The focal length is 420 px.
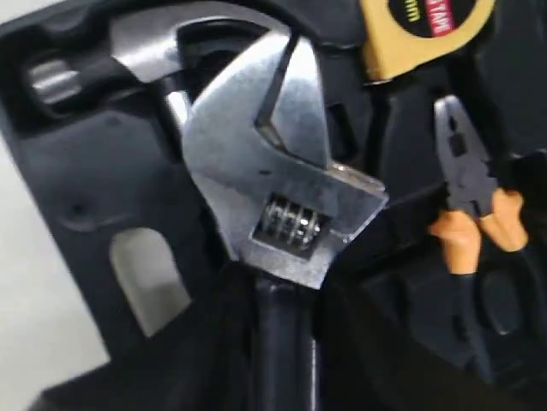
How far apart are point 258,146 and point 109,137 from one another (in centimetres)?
8.2

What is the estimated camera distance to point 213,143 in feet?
0.36

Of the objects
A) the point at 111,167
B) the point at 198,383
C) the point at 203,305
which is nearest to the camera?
the point at 198,383

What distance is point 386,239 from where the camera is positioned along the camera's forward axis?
0.20 meters

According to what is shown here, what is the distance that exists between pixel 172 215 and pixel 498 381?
7.29 inches

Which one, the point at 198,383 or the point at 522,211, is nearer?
the point at 198,383

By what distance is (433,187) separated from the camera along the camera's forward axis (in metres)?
0.19

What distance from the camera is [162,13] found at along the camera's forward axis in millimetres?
158

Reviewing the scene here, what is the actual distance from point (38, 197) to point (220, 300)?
0.11 meters

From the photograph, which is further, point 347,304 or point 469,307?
point 469,307

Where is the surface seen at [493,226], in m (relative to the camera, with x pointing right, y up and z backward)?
(0.102, -0.010, -0.198)

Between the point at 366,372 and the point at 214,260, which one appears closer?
the point at 366,372

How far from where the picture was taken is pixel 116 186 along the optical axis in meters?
0.17

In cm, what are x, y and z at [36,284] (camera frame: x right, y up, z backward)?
(-10.7, -3.5, -19.4)

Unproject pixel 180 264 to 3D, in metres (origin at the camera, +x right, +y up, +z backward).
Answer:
(-0.039, -0.024, -0.177)

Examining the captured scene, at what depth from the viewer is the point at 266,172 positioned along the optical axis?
0.11 meters

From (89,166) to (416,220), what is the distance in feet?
0.47

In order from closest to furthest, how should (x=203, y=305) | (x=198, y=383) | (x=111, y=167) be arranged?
(x=198, y=383) < (x=203, y=305) < (x=111, y=167)

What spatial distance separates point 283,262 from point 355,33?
0.10m

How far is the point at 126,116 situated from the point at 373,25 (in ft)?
0.34

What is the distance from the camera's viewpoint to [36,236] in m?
0.19

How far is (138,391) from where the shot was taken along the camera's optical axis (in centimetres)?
5.7

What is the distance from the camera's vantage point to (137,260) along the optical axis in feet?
0.61
